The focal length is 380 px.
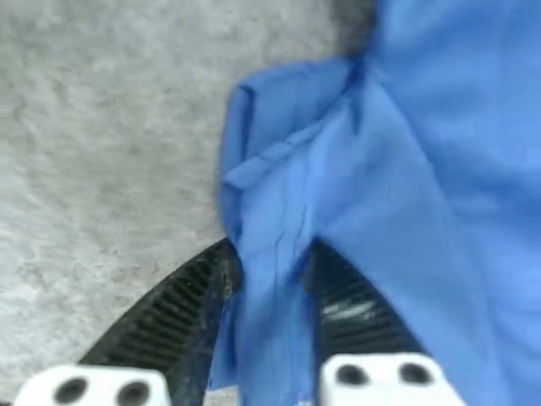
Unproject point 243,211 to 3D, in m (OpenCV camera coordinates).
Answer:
(-0.007, 0.004, 0.112)

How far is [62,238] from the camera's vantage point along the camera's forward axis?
0.391 ft

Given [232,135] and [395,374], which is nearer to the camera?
[395,374]

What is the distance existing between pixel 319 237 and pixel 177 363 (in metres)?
0.06

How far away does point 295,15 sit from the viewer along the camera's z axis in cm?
9.1

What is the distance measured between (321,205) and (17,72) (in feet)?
0.29

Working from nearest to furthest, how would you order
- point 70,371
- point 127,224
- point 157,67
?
point 70,371, point 157,67, point 127,224

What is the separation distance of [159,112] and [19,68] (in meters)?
0.04

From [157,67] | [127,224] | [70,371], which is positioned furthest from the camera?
[127,224]

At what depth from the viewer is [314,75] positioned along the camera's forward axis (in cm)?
9.7

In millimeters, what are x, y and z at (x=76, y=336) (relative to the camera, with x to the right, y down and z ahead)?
(-68, 49, 138)

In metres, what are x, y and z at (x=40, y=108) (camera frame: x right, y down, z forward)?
(-0.059, -0.024, 0.101)

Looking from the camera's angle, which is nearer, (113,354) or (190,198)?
(113,354)

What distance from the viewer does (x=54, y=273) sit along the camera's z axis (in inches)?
4.94

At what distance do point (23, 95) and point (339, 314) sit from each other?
3.84 inches

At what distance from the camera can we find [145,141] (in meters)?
0.10

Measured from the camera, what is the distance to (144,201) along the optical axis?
0.372 ft

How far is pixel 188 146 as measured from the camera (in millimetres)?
106

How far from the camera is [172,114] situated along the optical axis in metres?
0.10

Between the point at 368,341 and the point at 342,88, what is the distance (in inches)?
2.46

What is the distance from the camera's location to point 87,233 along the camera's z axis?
4.65 inches

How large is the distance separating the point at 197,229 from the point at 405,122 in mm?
67

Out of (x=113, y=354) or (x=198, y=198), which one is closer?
(x=113, y=354)
